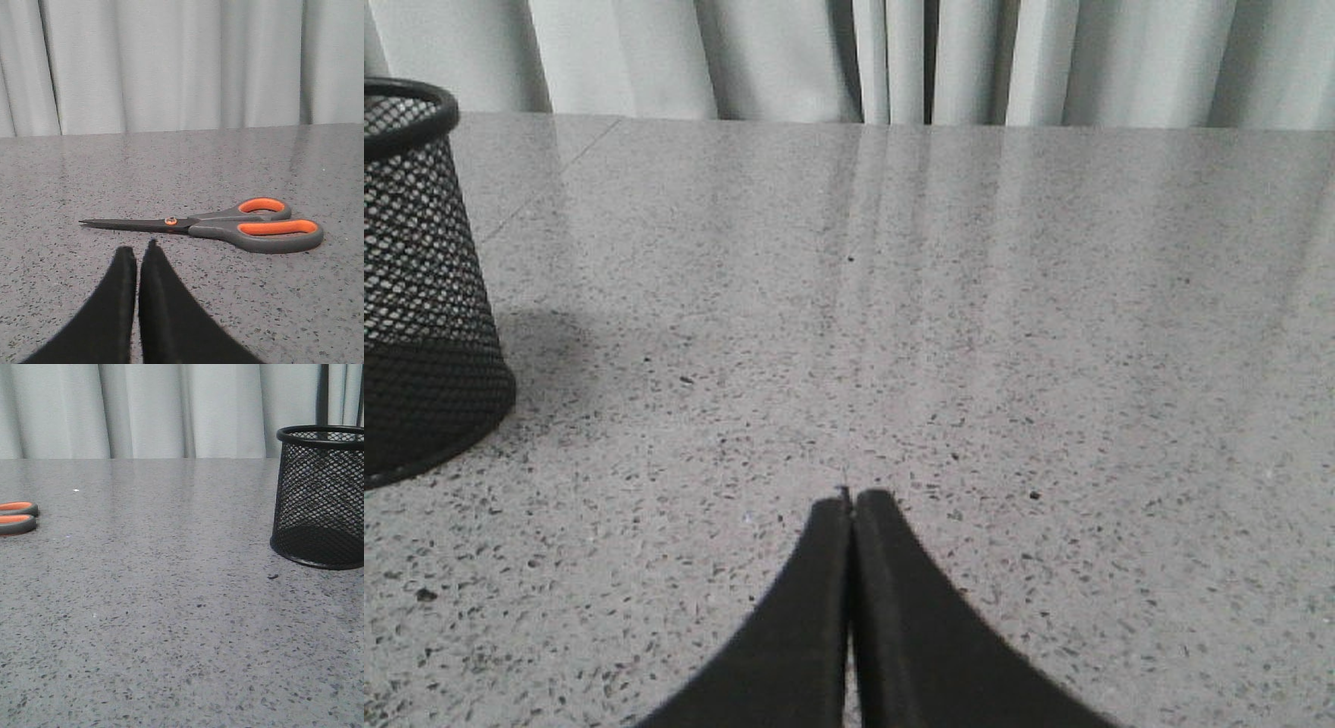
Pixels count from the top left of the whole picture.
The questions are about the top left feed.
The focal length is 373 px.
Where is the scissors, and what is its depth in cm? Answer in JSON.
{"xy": [214, 225], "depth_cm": 30.9}
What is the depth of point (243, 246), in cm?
29.1
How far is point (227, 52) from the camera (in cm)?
59.3
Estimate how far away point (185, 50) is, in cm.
55.8
